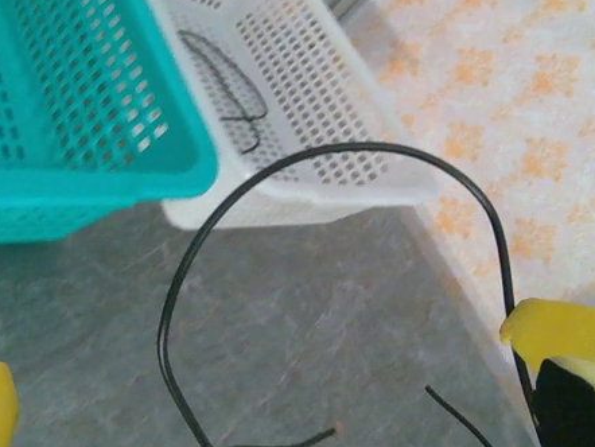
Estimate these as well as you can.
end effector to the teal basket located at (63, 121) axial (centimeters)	25
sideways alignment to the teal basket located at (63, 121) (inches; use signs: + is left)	5
